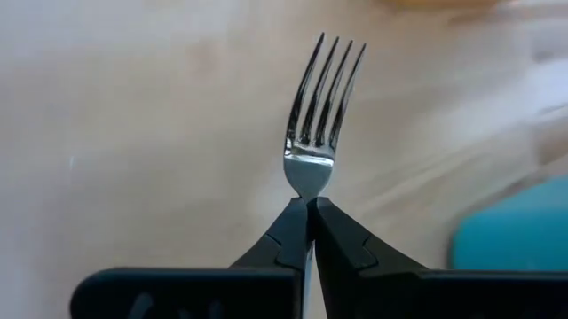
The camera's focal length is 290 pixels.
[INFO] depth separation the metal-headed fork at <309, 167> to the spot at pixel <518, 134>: 13.2 cm
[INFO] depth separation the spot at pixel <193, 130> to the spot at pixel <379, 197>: 4.0 cm
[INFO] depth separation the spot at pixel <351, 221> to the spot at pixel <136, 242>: 3.0 cm
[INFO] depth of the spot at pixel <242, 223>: 13.3 cm
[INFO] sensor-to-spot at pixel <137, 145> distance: 11.9 cm
